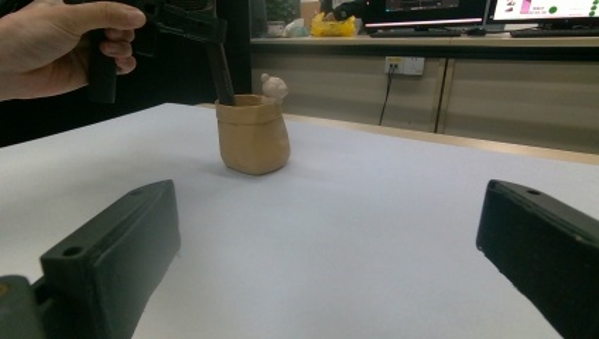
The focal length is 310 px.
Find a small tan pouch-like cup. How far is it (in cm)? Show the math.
Pixel: (252, 130)
Edges: (219, 137), (286, 131)
Size in the image = sqrt((286 - 219)**2 + (137 - 131)**2) = 67 px
Real size ~ 7.7 cm
Depth = focal length * real size / size in the image = 310 * 7.7 / 67 = 35.6 cm
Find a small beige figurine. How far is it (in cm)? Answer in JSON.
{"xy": [276, 89], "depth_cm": 33.1}
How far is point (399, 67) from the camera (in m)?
1.393
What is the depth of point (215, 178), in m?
0.346
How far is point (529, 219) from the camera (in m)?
0.071
